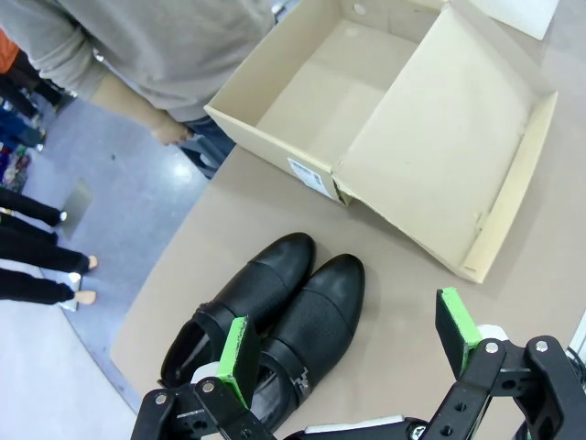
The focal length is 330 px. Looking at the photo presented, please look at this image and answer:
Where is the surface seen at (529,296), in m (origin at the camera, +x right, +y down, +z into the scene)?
(0.309, 0.094, 0.359)

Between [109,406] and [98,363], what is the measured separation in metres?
0.27

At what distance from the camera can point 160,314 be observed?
0.50 metres

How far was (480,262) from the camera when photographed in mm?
368

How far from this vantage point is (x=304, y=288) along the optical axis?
41.5 cm

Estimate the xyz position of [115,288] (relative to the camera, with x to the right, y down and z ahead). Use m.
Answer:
(-1.040, 0.359, 1.699)

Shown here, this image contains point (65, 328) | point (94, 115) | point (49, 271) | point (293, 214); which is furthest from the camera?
point (94, 115)

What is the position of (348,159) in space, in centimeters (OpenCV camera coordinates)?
(5.5, -7.0, 34.8)

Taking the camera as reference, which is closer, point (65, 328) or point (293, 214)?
point (293, 214)

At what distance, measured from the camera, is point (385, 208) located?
1.167 ft

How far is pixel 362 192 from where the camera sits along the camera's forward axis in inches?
13.75

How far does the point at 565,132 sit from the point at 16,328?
3258 mm

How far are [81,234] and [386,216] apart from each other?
7.214ft

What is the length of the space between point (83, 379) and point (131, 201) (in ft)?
3.79

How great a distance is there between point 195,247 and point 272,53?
32.9cm

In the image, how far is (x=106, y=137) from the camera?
209.2 centimetres

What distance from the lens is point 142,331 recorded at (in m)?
0.51

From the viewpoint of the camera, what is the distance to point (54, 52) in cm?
40.0

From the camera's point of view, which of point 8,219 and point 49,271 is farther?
point 49,271

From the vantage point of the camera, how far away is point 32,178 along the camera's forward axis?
7.732ft

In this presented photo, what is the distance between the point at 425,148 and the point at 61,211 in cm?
254.3

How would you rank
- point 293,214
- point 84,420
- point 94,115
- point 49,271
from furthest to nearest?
point 94,115 > point 49,271 > point 84,420 > point 293,214

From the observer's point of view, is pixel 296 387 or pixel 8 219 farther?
pixel 8 219
